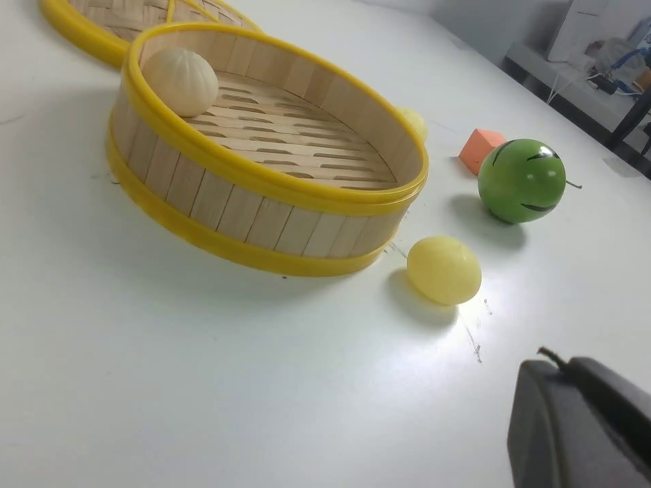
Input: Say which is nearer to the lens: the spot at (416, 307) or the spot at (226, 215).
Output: Going with the spot at (226, 215).
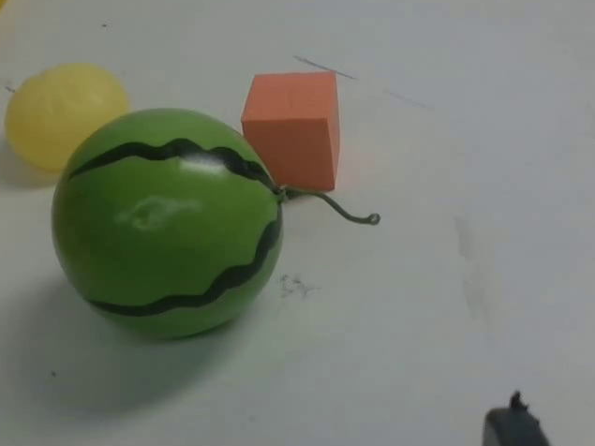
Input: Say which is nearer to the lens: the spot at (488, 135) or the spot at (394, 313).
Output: Going with the spot at (394, 313).
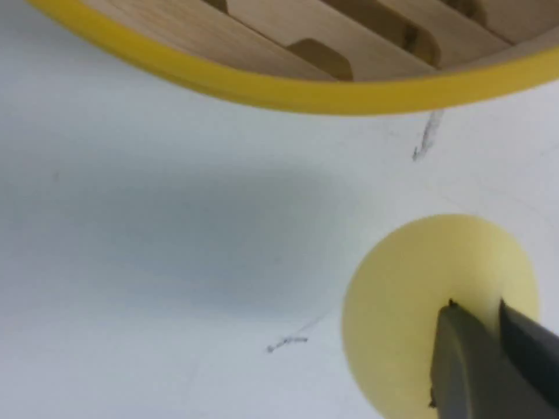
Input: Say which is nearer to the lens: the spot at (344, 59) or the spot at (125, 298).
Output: Going with the spot at (344, 59).
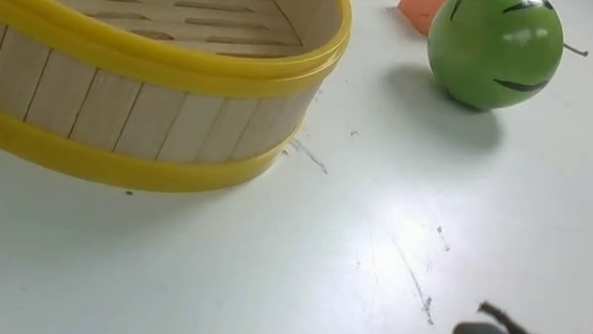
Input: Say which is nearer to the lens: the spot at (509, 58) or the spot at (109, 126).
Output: Going with the spot at (109, 126).
